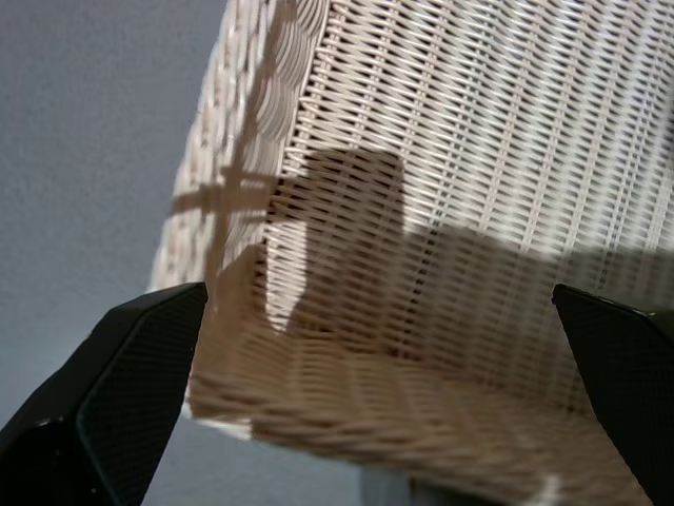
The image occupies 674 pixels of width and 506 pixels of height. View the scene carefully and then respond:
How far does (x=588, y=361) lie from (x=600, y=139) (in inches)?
7.53

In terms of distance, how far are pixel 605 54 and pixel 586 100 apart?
2.8 cm

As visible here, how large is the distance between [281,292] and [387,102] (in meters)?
0.118

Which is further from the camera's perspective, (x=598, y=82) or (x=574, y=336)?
(x=598, y=82)

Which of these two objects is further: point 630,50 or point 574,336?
point 630,50

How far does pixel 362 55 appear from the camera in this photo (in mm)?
220

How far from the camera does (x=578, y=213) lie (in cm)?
23.5

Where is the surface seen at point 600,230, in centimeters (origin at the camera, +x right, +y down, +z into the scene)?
(15.4, -1.5, 23.7)

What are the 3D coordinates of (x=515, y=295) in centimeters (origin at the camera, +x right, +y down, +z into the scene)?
(10.3, 2.2, 23.5)

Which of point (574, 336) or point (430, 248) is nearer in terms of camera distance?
point (574, 336)

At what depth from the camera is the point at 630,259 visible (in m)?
0.238

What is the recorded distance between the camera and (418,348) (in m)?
0.234

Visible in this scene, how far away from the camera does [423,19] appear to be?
0.219 metres

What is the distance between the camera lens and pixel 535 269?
9.25 inches

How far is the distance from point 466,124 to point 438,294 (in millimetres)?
95

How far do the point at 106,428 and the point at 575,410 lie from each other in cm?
25.9

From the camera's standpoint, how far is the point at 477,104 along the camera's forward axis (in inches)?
8.94

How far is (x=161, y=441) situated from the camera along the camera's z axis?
0.085 m

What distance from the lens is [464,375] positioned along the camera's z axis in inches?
9.33

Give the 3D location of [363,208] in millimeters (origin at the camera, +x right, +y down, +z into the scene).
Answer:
(16, -26, 226)

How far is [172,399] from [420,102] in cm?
19.4
